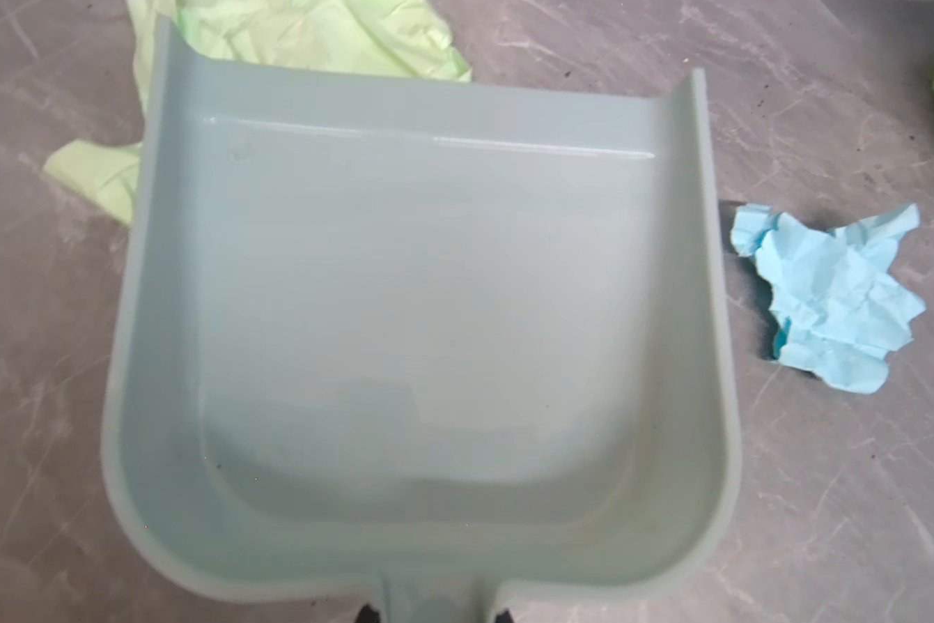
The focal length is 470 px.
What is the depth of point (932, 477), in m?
0.193
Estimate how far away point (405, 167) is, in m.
0.116
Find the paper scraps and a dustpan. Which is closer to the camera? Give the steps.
Paper scraps: at (823, 293), depth ~ 18.2 cm
Dustpan: at (417, 300), depth ~ 11.3 cm
Depths: 11.3 < 18.2
Closer: dustpan
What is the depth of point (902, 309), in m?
0.180
